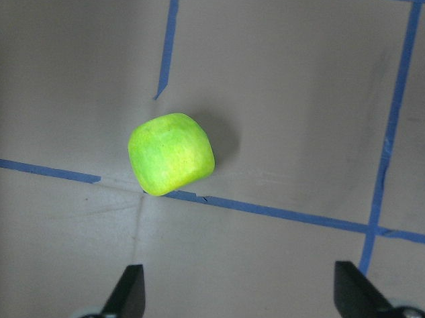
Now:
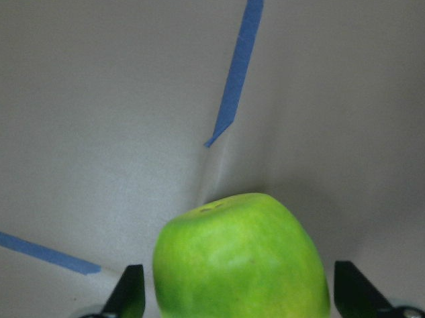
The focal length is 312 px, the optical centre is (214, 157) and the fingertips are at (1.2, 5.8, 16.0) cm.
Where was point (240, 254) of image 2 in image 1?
[164, 129]
